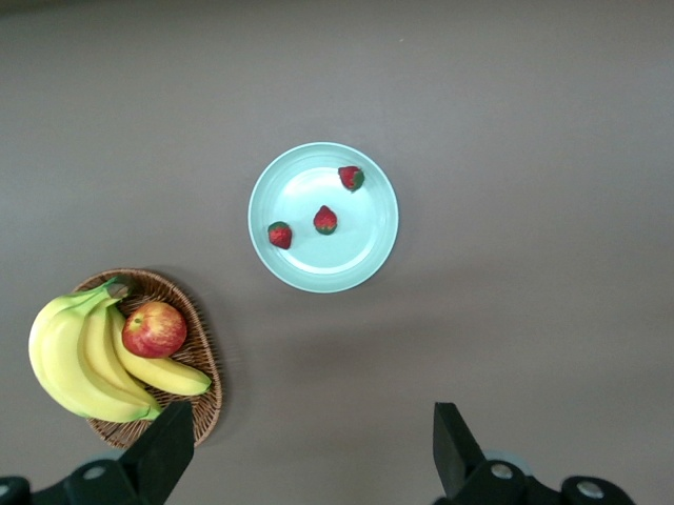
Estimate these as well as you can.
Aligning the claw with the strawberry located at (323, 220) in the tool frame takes 1.2cm to the left and 7.7cm up.
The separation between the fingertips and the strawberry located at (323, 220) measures 38.2cm.
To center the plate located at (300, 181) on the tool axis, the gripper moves 4.4cm to the left and 13.0cm up.
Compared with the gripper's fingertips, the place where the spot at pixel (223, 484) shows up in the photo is lower.
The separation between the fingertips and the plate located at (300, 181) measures 42.3cm.
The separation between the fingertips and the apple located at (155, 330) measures 41.1cm.
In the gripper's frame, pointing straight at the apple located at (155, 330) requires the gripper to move down.
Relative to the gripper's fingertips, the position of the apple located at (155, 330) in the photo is higher.
